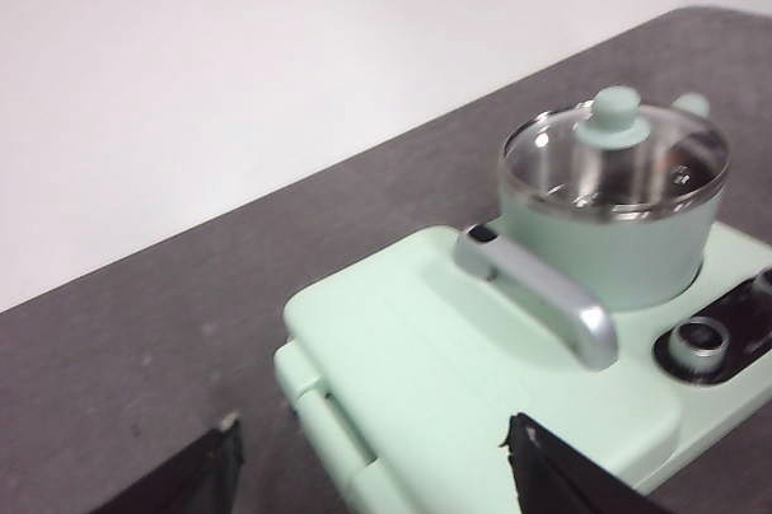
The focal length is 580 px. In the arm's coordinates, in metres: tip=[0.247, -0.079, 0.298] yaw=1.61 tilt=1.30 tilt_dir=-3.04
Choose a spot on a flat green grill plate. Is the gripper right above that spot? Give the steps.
Flat green grill plate: at (441, 373)
Spot straight below the gripper: below the image
Error right in the image ≈ 0.006 m
Error up in the image ≈ 0.191 m
Image right, in the arm's axes = (cos(yaw), sin(yaw)) = (cos(1.61), sin(1.61)) = (-0.039, 0.999)
Image up, in the arm's axes = (-sin(yaw), cos(yaw)) = (-0.999, -0.039)
Move = error right · image right + error up · image up = 0.006 · (-0.039, 0.999) + 0.191 · (-0.999, -0.039) = (-0.191, -0.001) m
New position = tip + move = (0.247, -0.079) + (-0.191, -0.001) = (0.056, -0.080) m
Distance to move = √((-0.191)² + (-0.001)²) = 0.191 m
Lined up (within 0.02 m)? 0.191 ≥ 0.02, so no
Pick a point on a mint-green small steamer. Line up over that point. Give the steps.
Mint-green small steamer: at (626, 238)
Spot straight below the gripper: below the image
Error right in the image ≈ 0.140 m
Error up in the image ≈ 0.248 m
Image right, in the arm's axes = (cos(yaw), sin(yaw)) = (cos(1.61), sin(1.61)) = (-0.039, 0.999)
Image up, in the arm's axes = (-sin(yaw), cos(yaw)) = (-0.999, -0.039)
Move = error right · image right + error up · image up = 0.140 · (-0.039, 0.999) + 0.248 · (-0.999, -0.039) = (-0.253, 0.130) m
New position = tip + move = (0.247, -0.079) + (-0.253, 0.130) = (-0.006, 0.051) m
Distance to move = √((-0.253)² + 0.130²) = 0.284 m
Lined up before moving (within 0.02 m)? 0.284 ≥ 0.02, so no
